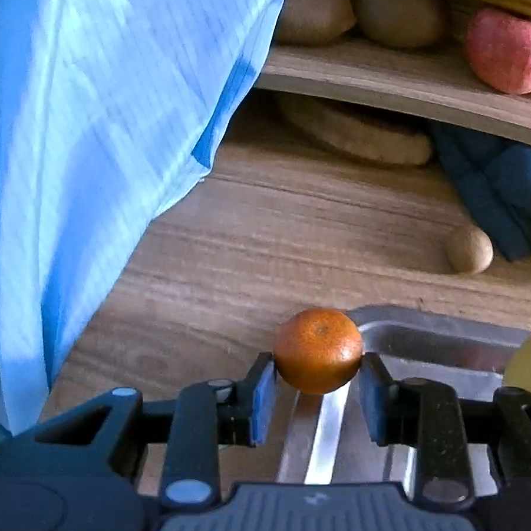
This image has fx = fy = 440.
### is the lone kiwi @ (470,249) thinner than 1 centimeter across
No.

### In the actual world, the lone kiwi @ (470,249) is how far from the dark blue quilted cloth @ (508,186)? (in cm)
~5.5 centimeters.

### How far off is the curved wooden shelf @ (431,86) from whoever took this picture? (in cm)
~24.0 centimeters.

### Quick one: the metal tray @ (437,339) or the dark blue quilted cloth @ (508,186), which is farther out from the camera?
The dark blue quilted cloth.

